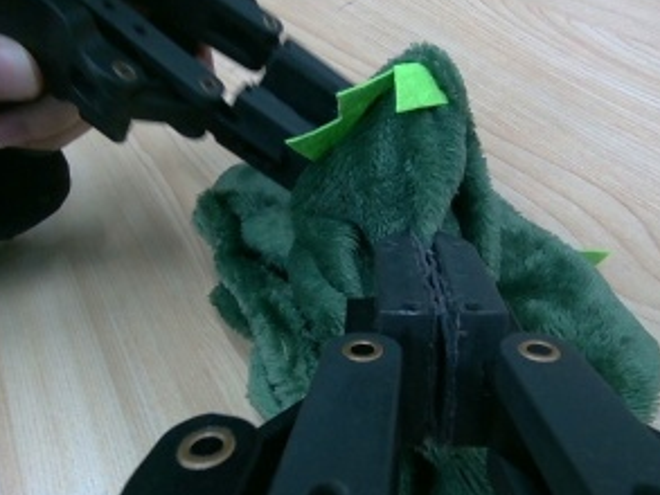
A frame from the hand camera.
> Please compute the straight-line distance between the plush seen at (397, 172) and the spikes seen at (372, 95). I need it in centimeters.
2.5 cm
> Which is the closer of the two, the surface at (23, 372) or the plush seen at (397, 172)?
The plush seen at (397, 172)
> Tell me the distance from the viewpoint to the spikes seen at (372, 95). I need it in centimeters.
12.7 cm
